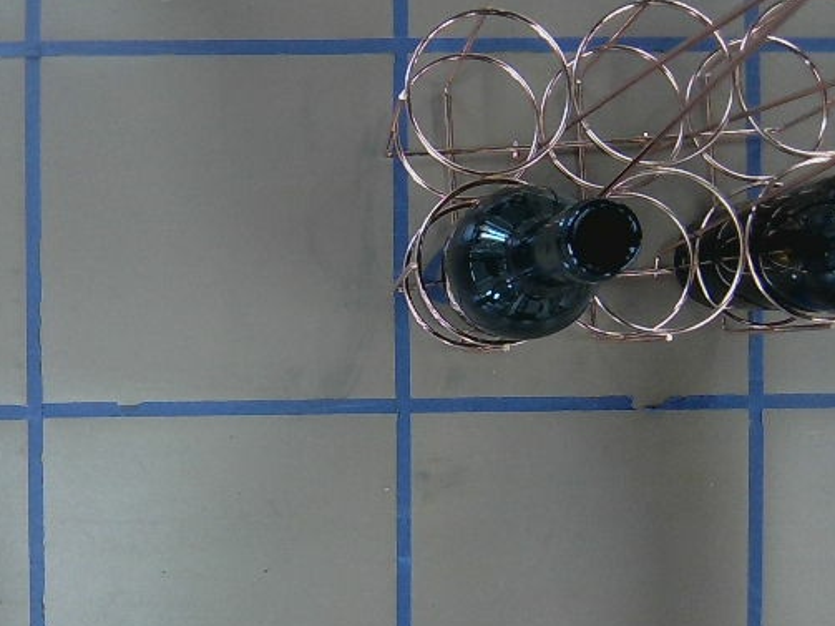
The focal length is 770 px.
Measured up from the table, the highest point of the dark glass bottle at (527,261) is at 26 cm.
